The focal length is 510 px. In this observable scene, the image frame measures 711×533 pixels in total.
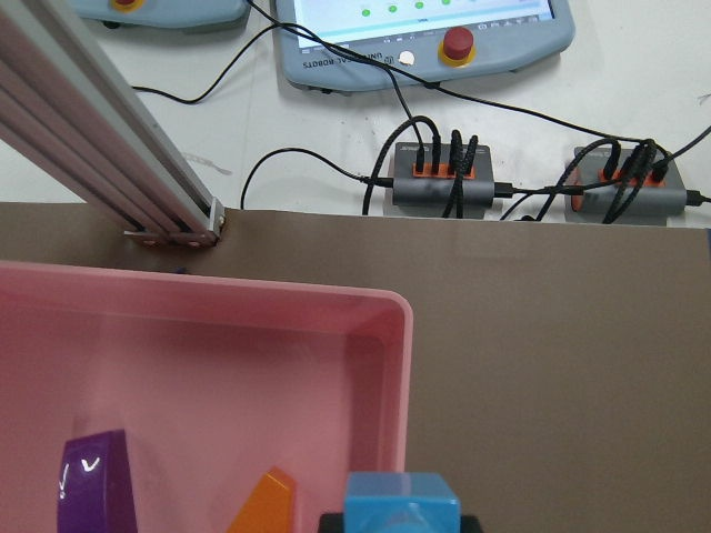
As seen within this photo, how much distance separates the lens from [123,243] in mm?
391

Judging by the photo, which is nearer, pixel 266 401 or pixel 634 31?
pixel 266 401

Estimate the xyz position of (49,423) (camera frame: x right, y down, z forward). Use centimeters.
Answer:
(-21.4, 11.1, 35.7)

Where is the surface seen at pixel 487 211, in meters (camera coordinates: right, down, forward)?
(0.125, -0.051, 0.494)

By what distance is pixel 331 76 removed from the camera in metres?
0.514

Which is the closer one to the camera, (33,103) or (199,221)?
(33,103)

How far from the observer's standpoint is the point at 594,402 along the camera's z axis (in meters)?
0.352

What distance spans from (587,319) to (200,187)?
28.6 centimetres

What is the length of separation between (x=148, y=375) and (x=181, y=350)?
0.028 m

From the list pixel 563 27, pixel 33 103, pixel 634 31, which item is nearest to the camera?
pixel 33 103

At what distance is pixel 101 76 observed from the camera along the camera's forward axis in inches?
8.62

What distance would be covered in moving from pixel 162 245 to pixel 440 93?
32.5 centimetres

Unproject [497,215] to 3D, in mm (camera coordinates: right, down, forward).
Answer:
(135, -47, 494)

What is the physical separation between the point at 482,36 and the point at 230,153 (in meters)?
0.283

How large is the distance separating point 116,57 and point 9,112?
0.403 metres

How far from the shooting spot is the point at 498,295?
37.3cm

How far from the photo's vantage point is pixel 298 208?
51.0 cm

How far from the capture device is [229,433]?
0.351 m

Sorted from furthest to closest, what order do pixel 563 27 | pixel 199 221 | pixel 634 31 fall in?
pixel 634 31
pixel 563 27
pixel 199 221

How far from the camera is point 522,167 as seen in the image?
51.6 cm

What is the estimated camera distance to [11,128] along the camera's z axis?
0.776 ft

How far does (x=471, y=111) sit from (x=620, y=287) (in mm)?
250

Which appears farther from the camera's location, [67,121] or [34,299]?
[34,299]
